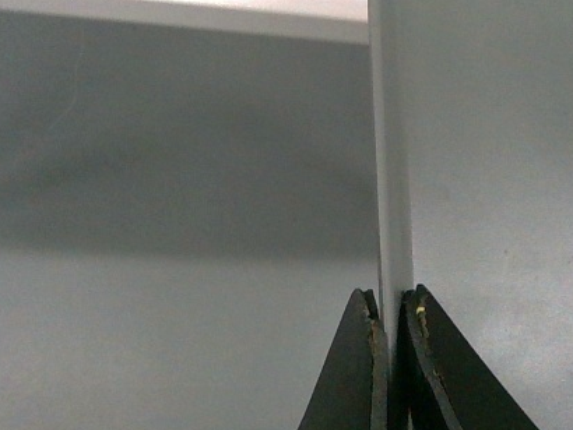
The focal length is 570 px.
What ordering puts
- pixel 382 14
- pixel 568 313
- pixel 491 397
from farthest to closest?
pixel 382 14 > pixel 568 313 > pixel 491 397

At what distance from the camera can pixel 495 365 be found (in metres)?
0.11

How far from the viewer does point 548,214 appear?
10.6cm

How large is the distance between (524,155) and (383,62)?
0.151ft

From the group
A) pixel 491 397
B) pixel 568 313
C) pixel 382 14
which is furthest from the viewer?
pixel 382 14

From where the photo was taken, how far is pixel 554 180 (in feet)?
0.35

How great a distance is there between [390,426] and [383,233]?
0.138ft

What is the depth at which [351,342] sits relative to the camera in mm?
83

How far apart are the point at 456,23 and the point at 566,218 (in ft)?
0.16

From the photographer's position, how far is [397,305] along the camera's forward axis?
0.09 m

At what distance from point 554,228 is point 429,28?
52 mm

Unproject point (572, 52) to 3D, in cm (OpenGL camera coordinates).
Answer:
(6.1, 3.5, -11.3)

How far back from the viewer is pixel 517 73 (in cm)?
11.2

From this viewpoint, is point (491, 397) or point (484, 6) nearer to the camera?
point (491, 397)

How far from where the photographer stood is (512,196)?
0.356 ft

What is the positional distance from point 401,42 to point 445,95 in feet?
0.07

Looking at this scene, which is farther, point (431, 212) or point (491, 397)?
point (431, 212)

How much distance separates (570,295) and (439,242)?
0.086ft

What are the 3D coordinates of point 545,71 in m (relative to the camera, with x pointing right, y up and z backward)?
(0.054, 0.030, -0.112)

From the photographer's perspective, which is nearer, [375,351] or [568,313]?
[375,351]

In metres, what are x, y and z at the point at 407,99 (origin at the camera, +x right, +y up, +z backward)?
(0.027, 0.026, -0.125)

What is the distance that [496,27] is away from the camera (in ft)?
0.38

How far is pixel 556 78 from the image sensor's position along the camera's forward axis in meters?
0.11
